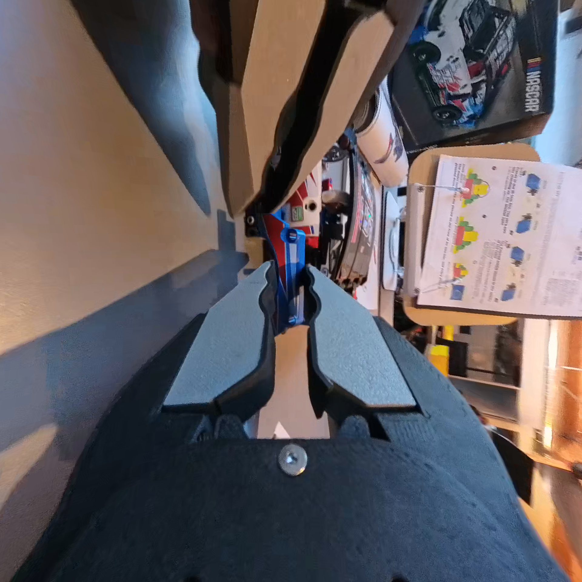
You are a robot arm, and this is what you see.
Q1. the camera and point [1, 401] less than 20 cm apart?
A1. yes

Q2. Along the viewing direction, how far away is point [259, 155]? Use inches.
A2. 4.2 in

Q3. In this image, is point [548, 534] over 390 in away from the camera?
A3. no

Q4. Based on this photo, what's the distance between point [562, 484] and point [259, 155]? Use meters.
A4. 7.651 m

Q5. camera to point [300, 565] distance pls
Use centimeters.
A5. 3.8 cm

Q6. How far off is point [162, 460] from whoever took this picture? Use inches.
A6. 1.9 in

